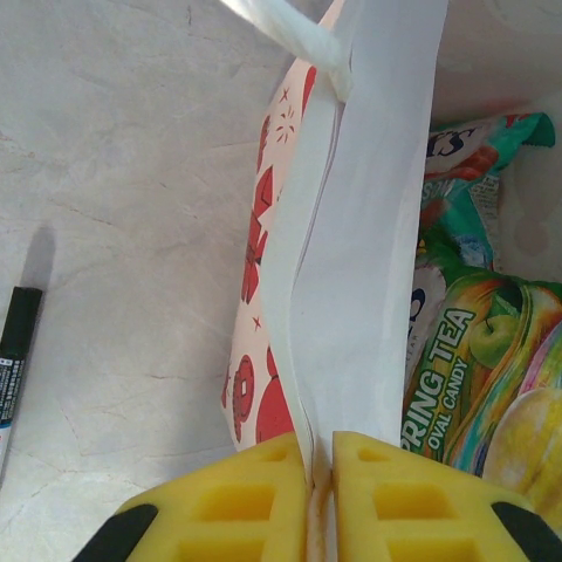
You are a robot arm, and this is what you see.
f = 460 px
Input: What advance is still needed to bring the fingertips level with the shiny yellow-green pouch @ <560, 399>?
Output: approximately 5.0 cm
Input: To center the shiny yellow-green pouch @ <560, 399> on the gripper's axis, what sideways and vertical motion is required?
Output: right: 7.9 cm / down: 2.9 cm
